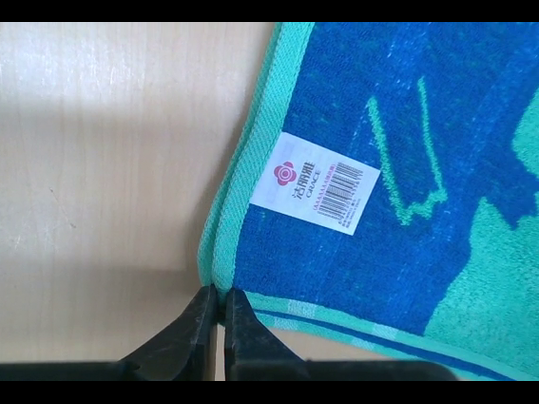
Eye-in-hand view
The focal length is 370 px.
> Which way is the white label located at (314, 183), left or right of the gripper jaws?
Right, that's it.
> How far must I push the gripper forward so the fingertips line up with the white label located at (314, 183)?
Estimated 38 mm.
